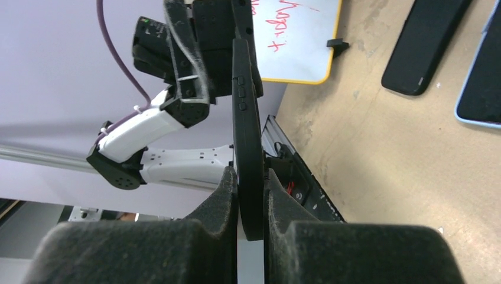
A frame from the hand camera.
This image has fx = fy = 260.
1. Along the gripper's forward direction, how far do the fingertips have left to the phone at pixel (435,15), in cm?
23.4
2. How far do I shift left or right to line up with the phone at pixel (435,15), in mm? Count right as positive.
220
